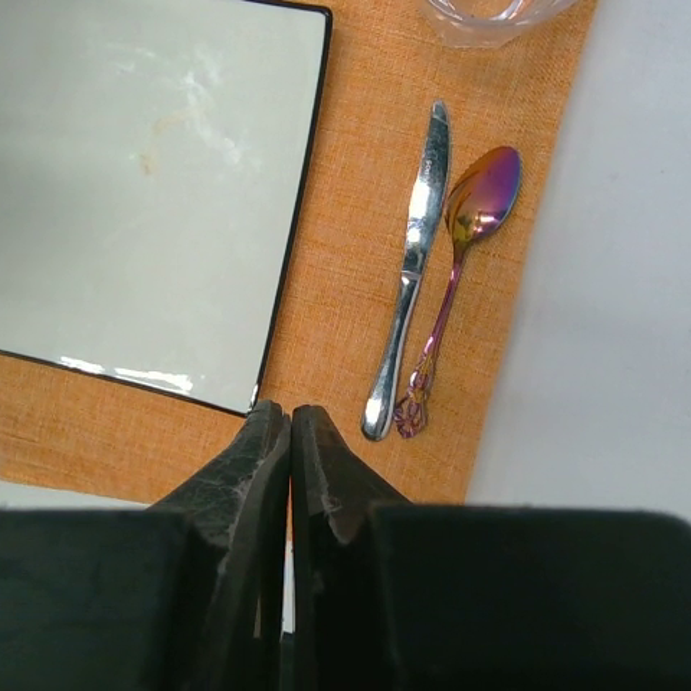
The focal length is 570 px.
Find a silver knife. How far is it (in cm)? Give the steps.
Pixel: (426, 202)
Opposite edges: (374, 440), (447, 111)
Span in the image = sqrt((447 - 374)**2 + (440 - 111)**2) = 337 px
Real span ~ 18.4 cm
Depth = focal length * real span / span in the image = 570 * 18.4 / 337 = 31.1 cm
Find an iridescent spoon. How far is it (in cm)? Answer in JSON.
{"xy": [481, 200], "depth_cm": 29.0}
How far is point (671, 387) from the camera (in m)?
0.311
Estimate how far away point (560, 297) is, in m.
0.309
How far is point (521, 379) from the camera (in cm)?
31.9
